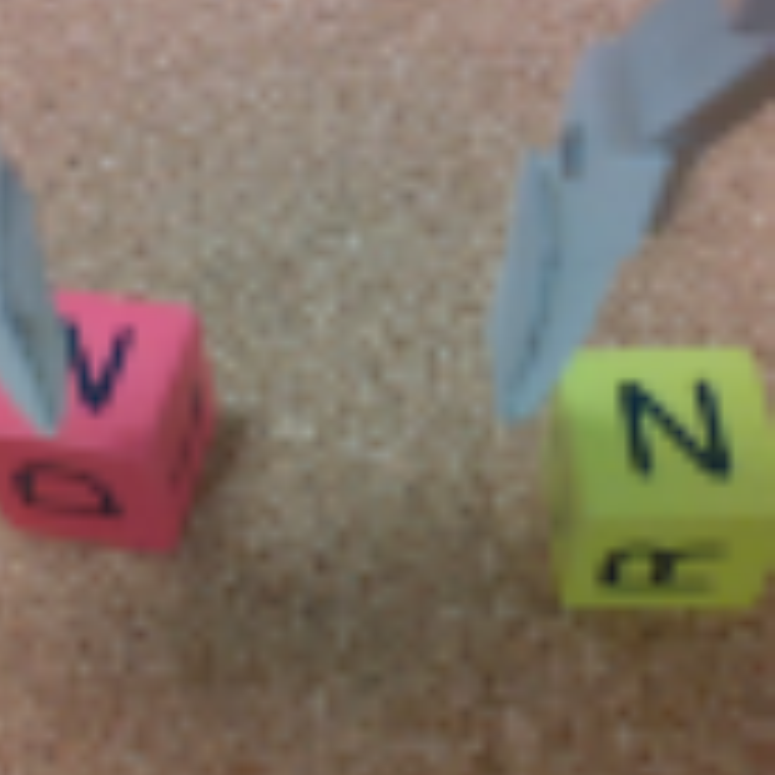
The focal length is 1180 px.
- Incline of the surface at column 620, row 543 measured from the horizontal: 89°
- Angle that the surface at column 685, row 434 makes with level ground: 3°
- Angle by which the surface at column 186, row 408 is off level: 89°
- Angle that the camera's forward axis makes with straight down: 37°
